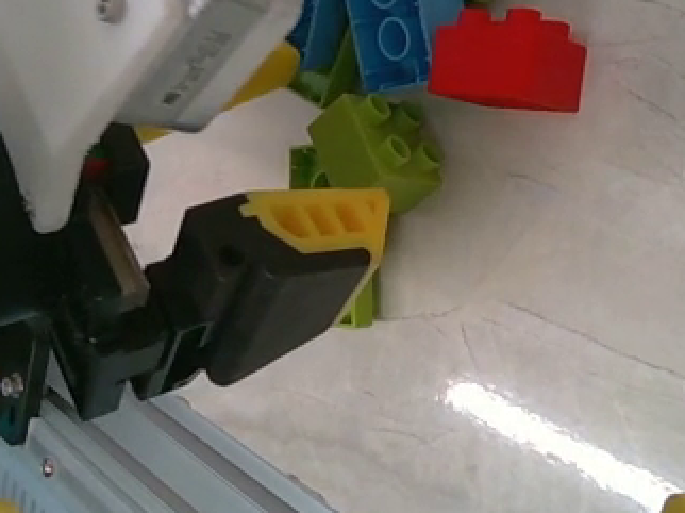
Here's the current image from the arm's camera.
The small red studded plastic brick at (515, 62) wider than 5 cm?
No
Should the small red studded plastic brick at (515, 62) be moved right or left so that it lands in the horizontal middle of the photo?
left
